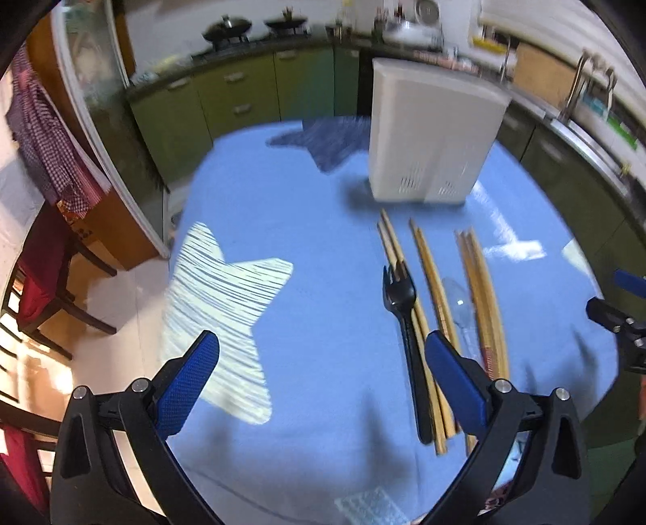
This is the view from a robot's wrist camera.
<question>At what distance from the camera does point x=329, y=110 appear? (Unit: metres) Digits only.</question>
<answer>1.529</answer>
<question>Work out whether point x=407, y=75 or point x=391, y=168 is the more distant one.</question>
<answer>point x=391, y=168</answer>
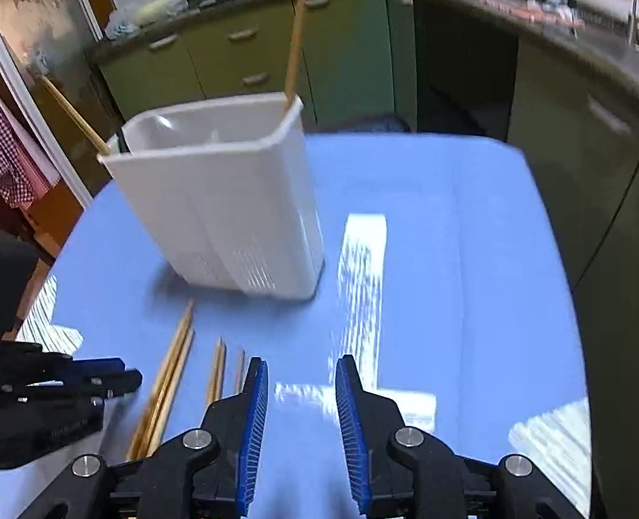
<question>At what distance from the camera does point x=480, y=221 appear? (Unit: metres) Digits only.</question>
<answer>0.340</answer>
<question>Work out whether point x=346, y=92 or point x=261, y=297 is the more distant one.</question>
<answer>point x=346, y=92</answer>
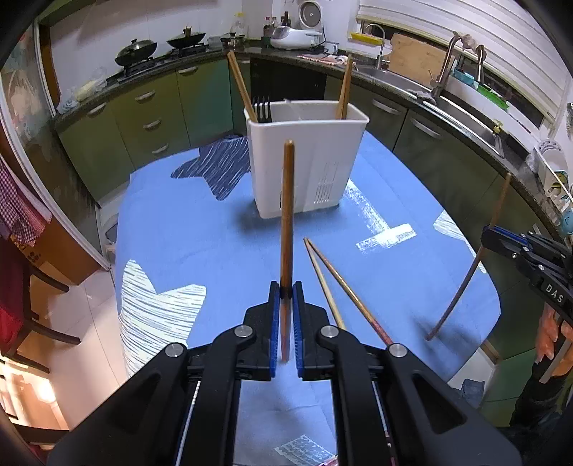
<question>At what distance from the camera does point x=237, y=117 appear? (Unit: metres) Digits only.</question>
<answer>1.570</answer>
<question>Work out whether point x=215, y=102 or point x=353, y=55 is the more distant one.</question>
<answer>point x=215, y=102</answer>
